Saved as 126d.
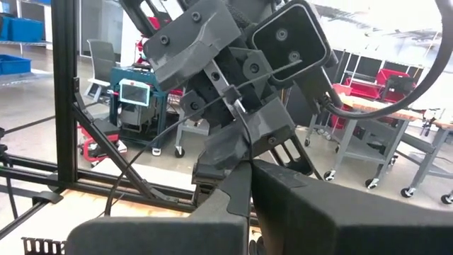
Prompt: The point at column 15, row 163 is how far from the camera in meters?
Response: 0.64

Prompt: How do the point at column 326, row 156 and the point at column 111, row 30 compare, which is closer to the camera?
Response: point at column 326, row 156

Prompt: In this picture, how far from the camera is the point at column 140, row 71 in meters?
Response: 2.42

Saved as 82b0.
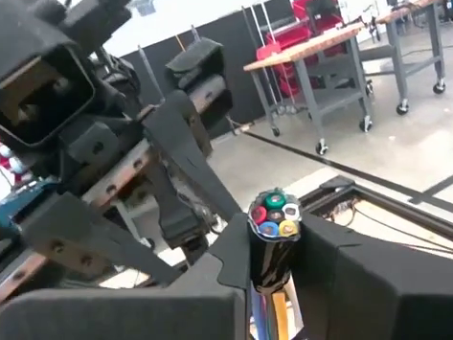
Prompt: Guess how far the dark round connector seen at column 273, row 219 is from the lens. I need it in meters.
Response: 0.09

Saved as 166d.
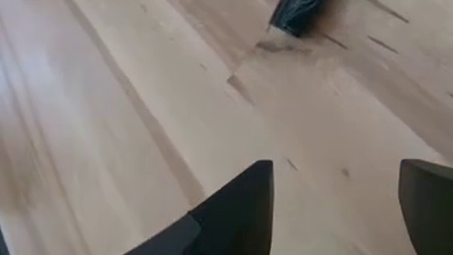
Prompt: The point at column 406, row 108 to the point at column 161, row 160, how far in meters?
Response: 0.13

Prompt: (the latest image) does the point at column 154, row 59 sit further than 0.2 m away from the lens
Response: yep

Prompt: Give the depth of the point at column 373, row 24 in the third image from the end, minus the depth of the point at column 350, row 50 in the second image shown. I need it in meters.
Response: 1.37

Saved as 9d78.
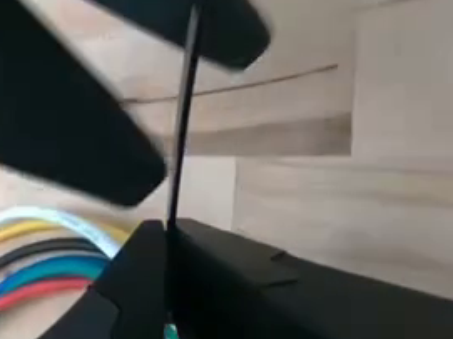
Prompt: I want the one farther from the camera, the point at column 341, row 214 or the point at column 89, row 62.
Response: point at column 89, row 62

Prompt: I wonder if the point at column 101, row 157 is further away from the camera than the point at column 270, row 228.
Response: nope

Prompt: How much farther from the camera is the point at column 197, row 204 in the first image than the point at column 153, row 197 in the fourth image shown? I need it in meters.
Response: 0.43

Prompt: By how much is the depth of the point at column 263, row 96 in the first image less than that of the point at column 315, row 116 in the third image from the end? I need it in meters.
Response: 2.93

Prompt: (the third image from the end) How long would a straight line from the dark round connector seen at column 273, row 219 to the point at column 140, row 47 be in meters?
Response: 4.92

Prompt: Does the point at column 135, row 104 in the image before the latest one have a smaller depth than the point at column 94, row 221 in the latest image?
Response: nope

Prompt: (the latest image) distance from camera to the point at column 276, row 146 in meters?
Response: 0.14

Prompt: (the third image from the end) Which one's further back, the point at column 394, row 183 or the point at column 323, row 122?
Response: point at column 323, row 122

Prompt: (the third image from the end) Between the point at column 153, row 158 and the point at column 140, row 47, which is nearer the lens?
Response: point at column 153, row 158

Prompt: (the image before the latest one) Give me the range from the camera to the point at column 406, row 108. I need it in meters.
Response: 0.16

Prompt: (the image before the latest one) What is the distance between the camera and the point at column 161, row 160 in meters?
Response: 0.23

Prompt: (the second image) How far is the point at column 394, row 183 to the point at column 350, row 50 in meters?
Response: 1.64

